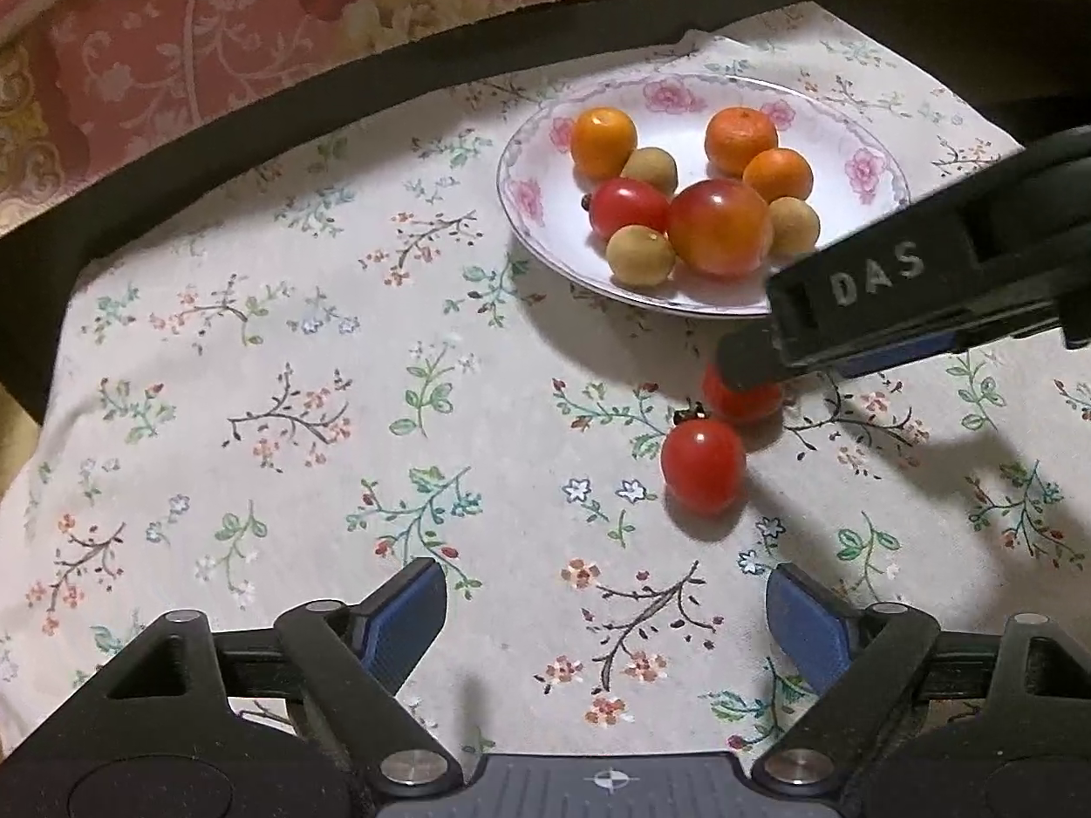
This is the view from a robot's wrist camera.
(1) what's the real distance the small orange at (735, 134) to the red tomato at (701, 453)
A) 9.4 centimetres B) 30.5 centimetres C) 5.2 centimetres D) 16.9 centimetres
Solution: D)
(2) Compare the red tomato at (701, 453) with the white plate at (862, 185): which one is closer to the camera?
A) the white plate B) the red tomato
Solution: B)
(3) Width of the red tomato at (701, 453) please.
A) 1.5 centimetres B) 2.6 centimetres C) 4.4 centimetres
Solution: B)
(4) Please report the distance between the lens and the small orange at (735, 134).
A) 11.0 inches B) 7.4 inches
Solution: A)
